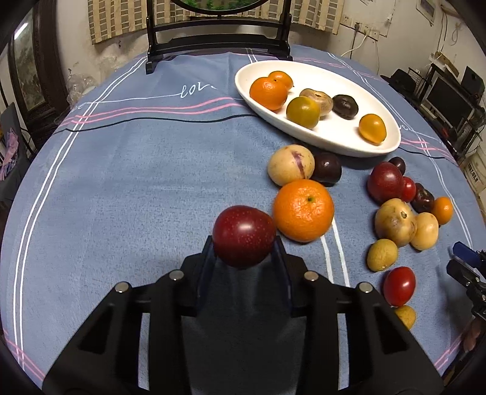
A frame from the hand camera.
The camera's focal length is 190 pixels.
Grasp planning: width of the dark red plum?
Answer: 35 millimeters
